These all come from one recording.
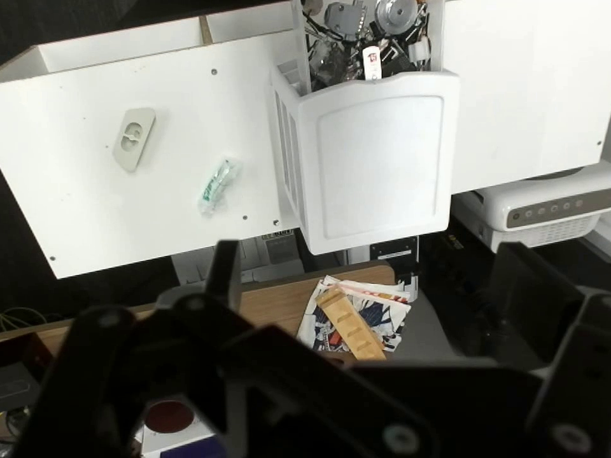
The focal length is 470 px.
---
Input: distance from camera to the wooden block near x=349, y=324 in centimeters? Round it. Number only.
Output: 84
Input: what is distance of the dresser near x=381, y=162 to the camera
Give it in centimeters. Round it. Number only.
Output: 50
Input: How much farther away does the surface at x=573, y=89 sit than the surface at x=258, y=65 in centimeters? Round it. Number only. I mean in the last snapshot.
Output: 12
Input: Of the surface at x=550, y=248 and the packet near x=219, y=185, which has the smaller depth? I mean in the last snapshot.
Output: packet near x=219, y=185
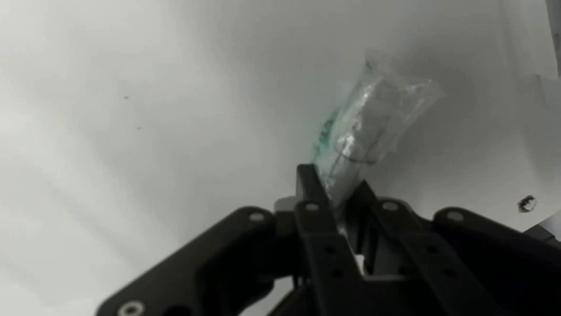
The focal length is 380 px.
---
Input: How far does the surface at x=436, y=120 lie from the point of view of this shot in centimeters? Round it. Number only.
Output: 18
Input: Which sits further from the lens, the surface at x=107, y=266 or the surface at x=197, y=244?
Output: surface at x=107, y=266
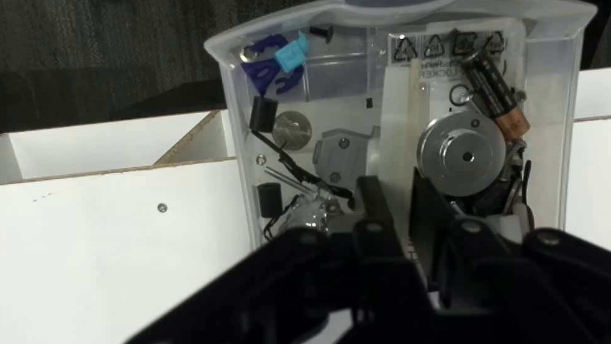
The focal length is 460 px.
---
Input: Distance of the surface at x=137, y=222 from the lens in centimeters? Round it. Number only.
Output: 37
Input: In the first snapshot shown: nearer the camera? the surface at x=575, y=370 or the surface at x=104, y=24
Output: surface at x=575, y=370
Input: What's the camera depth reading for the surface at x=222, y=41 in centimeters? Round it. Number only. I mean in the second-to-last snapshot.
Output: 15
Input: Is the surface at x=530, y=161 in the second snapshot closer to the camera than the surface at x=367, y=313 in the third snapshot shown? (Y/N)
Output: N
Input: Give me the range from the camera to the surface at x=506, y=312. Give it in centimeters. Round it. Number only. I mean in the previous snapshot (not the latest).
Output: 8
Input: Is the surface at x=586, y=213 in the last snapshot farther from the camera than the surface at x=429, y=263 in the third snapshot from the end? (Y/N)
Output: N
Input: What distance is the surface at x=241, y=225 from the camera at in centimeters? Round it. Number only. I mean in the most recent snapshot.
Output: 37
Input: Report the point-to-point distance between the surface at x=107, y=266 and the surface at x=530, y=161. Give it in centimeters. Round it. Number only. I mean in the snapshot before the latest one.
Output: 21
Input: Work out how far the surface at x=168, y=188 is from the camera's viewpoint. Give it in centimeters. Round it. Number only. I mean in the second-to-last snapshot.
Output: 17
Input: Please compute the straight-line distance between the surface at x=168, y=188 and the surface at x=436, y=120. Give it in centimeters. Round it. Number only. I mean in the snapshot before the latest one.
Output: 13
